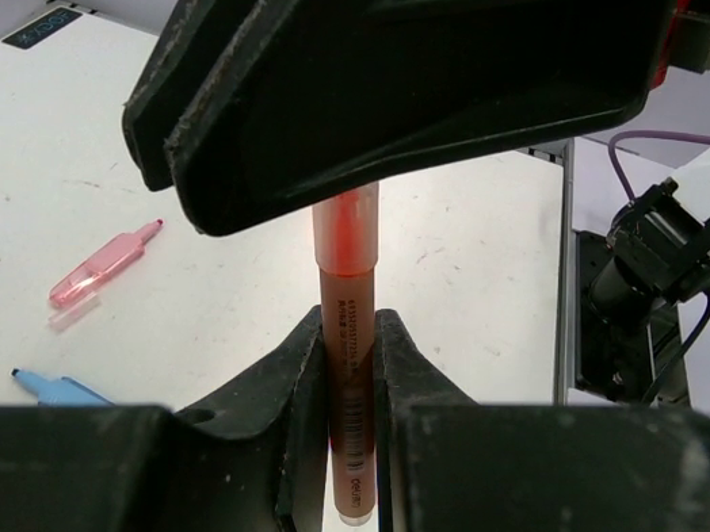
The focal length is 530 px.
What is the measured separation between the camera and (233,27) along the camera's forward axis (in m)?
0.079

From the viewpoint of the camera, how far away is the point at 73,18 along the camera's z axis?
27.41 inches

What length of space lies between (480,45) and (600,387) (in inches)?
17.61

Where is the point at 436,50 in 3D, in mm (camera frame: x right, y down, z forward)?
(12, -32, 78)

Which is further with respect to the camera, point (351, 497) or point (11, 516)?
point (351, 497)

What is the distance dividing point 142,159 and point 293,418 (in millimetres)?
45

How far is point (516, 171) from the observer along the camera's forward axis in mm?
648

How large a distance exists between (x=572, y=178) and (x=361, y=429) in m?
0.608

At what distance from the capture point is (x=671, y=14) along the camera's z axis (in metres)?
0.084

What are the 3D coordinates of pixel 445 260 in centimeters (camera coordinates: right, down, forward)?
(9.1, -0.6, 53.2)

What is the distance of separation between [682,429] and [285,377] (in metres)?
0.071

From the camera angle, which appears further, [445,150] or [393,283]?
[393,283]

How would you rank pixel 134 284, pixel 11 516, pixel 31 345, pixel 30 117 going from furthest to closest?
pixel 30 117
pixel 134 284
pixel 31 345
pixel 11 516

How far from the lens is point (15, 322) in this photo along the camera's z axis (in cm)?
41.6

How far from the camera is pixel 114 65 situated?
0.645 meters

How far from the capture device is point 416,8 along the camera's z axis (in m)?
0.071

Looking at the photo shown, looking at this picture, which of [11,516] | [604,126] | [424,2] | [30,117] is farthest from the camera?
[30,117]

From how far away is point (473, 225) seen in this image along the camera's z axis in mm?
572

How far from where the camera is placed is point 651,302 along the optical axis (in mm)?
467

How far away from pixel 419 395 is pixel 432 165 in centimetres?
3.7

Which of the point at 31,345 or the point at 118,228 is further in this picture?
the point at 118,228

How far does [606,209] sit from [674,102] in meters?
0.169

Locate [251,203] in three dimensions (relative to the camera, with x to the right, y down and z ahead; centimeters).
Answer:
(-1.4, -0.9, 7.3)
